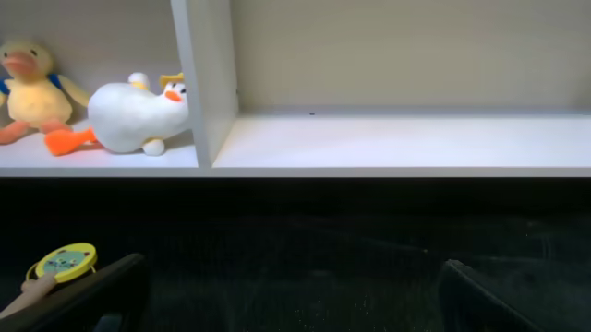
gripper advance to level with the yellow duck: 0.294m
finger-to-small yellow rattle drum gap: 0.296m
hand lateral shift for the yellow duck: left: 0.329m
